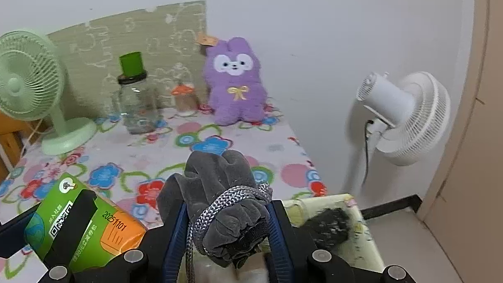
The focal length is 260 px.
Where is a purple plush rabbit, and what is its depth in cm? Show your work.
Position in the image: (239, 95)
Opposite edges: (210, 85), (259, 76)
Size in pixels = sqrt((259 - 210)^2 + (85 - 76)^2) = 50 px
Real size ≈ 12.0 cm
Depth = focal length * real size / size in pixels = 260 * 12.0 / 50 = 62.4 cm
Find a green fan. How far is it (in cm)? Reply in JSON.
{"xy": [25, 75], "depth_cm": 39.3}
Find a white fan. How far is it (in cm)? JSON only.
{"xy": [411, 110], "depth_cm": 56.1}
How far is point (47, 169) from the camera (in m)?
0.49
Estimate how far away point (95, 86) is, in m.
0.66
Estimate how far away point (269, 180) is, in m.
0.42
